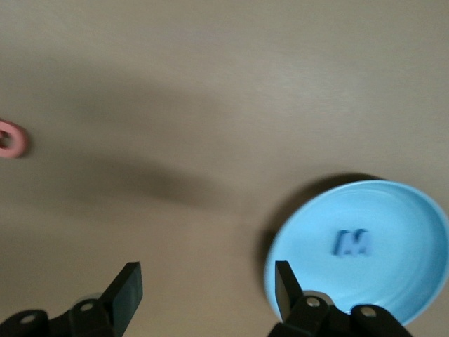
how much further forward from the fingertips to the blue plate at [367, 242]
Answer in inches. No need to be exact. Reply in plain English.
Looking down the gripper's axis, the fingertips are behind the blue plate at [367, 242] by 5 in.
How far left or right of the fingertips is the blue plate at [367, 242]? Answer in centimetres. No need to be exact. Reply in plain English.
Seen from the wrist camera, the blue plate at [367, 242] is offset from the fingertips by 16 cm right.
